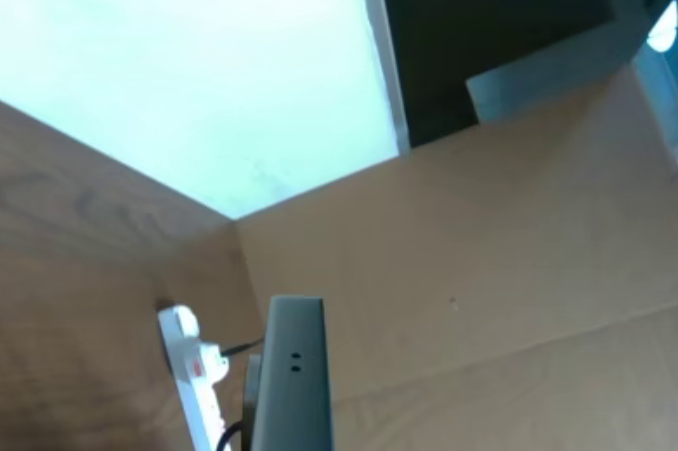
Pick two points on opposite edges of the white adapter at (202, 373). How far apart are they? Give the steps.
Physical span ≈ 17.5 cm
Edges: (182, 305), (220, 435)
Span in pixels = √((220 - 182)² + (435 - 305)²) = 135 px
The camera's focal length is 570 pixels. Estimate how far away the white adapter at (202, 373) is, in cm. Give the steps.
Distance = focal length · physical span / span in pixels = 570 · 17.5 / 135 = 73.9 cm
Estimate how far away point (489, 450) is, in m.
0.969
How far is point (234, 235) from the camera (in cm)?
115.2
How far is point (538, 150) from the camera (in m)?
0.973
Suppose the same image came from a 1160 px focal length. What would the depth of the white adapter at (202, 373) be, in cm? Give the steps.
Distance = focal length · physical span / span in pixels = 1160 · 17.5 / 135 = 150.4 cm
